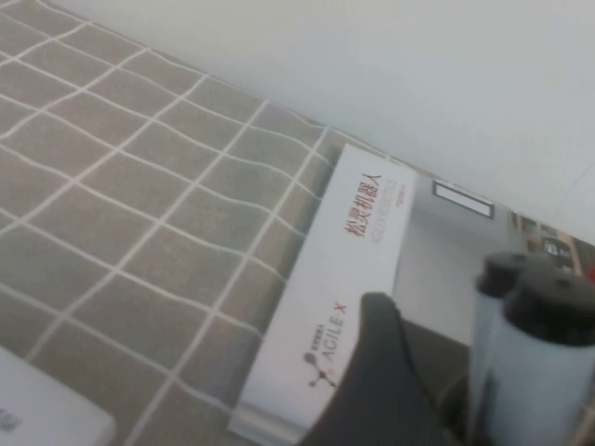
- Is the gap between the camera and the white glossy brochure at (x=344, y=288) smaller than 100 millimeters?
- No.
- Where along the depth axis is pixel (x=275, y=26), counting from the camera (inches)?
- 15.3 inches or so.
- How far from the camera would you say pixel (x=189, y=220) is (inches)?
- I'd say 11.1 inches.
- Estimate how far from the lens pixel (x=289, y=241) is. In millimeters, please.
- Depth: 292 millimeters.
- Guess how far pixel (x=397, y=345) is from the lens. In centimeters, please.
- I'd estimate 9.0 centimeters.
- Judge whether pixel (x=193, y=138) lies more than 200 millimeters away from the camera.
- Yes.
